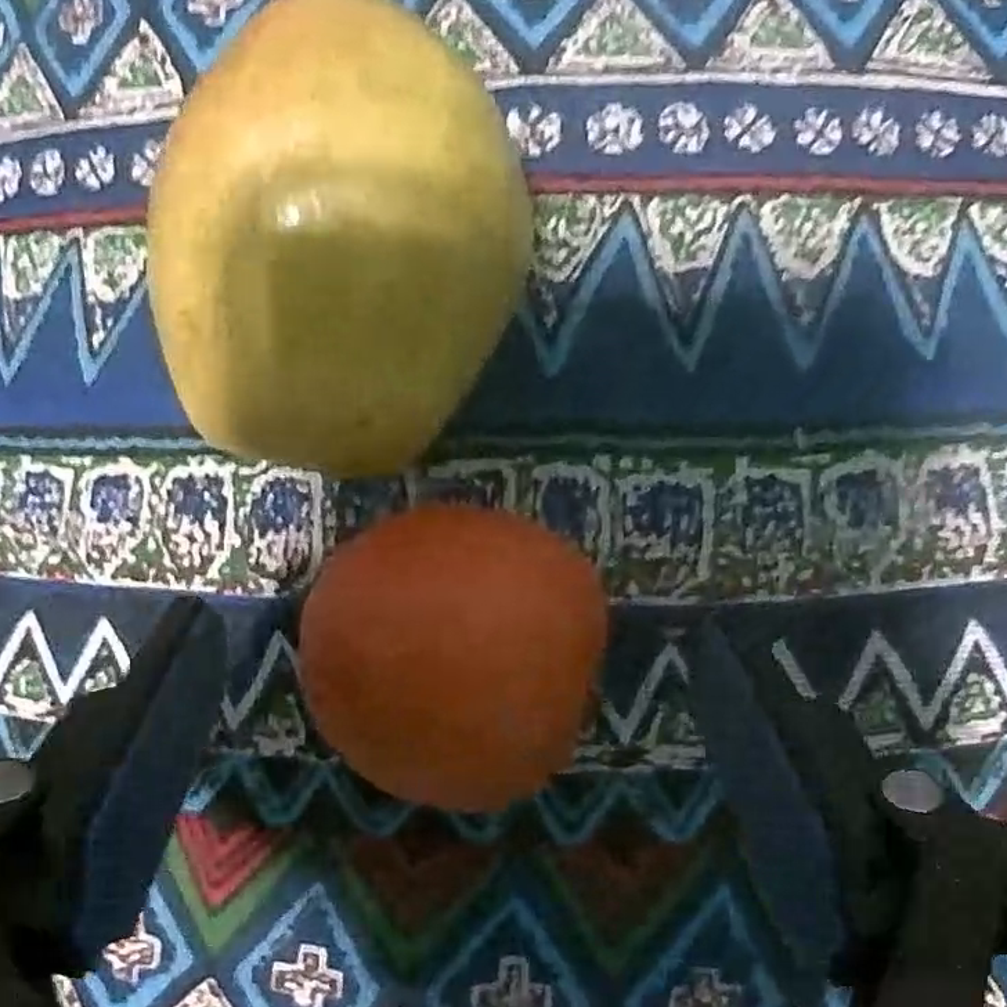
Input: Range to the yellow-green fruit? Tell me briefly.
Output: Somewhere near 111 mm.
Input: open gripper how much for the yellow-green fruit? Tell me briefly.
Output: I'd say 56 mm.
